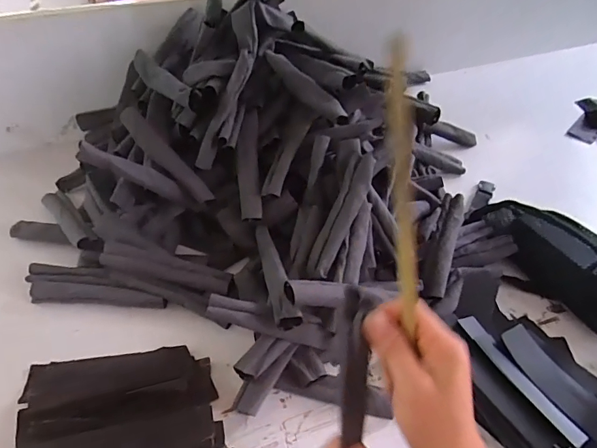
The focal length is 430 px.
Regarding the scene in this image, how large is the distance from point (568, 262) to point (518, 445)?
0.291 m

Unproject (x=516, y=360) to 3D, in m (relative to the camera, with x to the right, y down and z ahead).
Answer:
(0.282, 0.176, 0.559)

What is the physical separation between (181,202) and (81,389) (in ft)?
0.885

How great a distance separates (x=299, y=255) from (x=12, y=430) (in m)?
0.399

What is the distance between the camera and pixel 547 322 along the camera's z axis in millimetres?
640

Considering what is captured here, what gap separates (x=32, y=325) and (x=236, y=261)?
29.2cm

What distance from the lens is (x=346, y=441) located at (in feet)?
1.106

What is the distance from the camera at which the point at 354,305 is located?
0.338m

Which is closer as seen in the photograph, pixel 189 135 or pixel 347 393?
pixel 347 393

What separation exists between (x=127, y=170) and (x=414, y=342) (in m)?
0.444

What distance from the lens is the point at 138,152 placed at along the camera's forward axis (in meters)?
0.658

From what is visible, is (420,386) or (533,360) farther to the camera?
(533,360)

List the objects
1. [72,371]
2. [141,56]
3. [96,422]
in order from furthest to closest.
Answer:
[141,56], [72,371], [96,422]

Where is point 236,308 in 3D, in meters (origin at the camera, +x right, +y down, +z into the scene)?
(-0.077, 0.105, 0.536)

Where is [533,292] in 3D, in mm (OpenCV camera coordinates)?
(376, 110, 691)

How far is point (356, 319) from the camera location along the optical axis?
1.105 ft

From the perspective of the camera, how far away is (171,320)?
609 millimetres

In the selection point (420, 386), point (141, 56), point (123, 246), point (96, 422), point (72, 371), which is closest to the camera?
point (420, 386)

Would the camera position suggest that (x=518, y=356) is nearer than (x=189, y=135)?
Yes

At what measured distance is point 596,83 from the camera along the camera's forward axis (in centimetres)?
123.5

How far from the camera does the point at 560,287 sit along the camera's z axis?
2.163 feet

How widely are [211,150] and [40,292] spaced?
0.317 meters

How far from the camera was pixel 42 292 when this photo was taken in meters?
0.616
